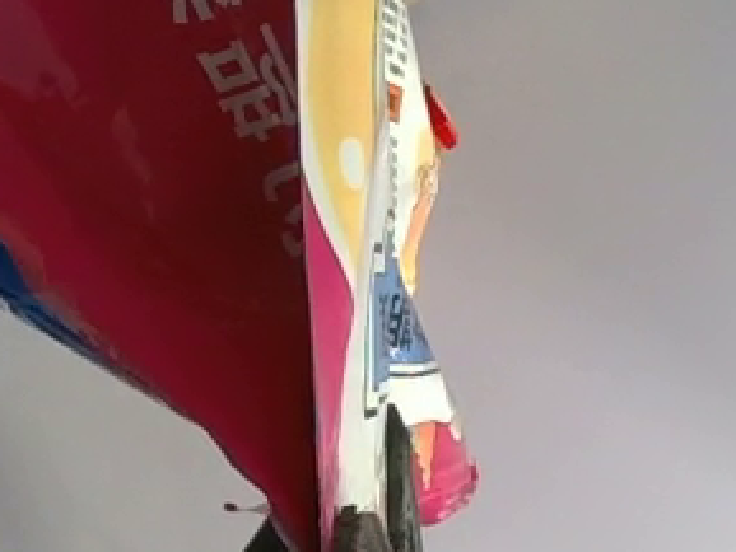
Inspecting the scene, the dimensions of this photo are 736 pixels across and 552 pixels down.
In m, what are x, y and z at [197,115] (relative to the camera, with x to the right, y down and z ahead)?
(-0.019, -0.018, 0.126)

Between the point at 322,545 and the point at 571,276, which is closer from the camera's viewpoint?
the point at 322,545

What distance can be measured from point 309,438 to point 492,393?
2.489ft

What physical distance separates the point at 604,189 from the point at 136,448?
0.430 meters

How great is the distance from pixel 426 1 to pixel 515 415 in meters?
0.346

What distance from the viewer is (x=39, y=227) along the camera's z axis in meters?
0.128

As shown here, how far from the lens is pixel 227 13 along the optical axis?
0.124 metres

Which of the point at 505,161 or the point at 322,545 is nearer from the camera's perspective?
the point at 322,545

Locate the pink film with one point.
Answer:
[131,47]

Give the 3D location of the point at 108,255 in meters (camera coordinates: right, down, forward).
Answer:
(-0.030, -0.002, 0.127)

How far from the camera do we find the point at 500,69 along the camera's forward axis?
0.904 metres

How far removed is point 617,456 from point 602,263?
15.5cm

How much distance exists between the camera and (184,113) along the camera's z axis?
126mm

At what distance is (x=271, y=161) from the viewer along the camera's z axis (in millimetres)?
124

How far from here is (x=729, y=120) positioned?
90.2 cm

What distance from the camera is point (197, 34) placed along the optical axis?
0.125m

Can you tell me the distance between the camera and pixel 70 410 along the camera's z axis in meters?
0.867
